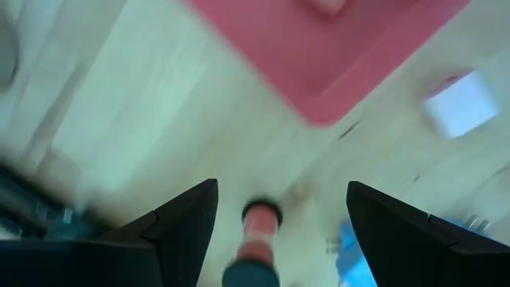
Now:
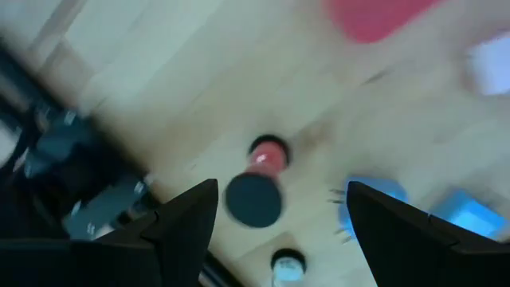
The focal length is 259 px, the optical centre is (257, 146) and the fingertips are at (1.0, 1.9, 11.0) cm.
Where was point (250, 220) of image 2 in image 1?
out of view
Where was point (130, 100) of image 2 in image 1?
[123, 185]
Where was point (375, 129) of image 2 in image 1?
[355, 176]
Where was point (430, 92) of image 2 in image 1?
[398, 139]
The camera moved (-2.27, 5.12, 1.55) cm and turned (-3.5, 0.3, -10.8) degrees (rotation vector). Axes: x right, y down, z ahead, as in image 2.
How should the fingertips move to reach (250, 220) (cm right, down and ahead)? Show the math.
Match in image 1: out of view, so can't triangulate
Depth by eye ≈ 19.3 cm
Right of the camera = (x - centre x) × depth / focal length = (250 - 257) × 19.3 / 259 = -0.5 cm
Down from the camera = (y - centre y) × depth / focal length = (220 - 146) × 19.3 / 259 = 5.5 cm
Offset = (right, down, depth) - fingertips = (-0.5, 5.5, 19.3) - (1.0, 1.9, 11.0) = (-1.5, 3.6, 8.3) cm
Between the fingers? no
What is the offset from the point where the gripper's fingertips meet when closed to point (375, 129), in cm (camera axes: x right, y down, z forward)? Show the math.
Match in image 1: (355, 176)
Lens distortion: small
Corrected for the turn = (355, 176) rotated by (3.5, -0.3, 10.8) degrees = (347, 178)
Shift in y = 178 - 129 = 49 px
Pixels from centre = 178 - 146 = 32 px
Depth = (focal length × move down - pixels from centre × move ahead) / shift = (259 × 5.12 - 32 × 1.55) / 49 = (1326.08 - 49.6) / 49 = 1276.48 / 49 = 26.1 cm
Right of the camera = (x - centre x) × depth / focal length = (375 - 257) × 26.1 / 259 = 11.9 cm
Down from the camera = (y - centre y) × depth / focal length = (129 - 146) × 26.1 / 259 = -1.7 cm
Offset = (right, down, depth) - fingertips = (11.9, -1.7, 26.1) - (1.0, 1.9, 11.0) = (10.9, -3.6, 15.1) cm
Between the fingers? no
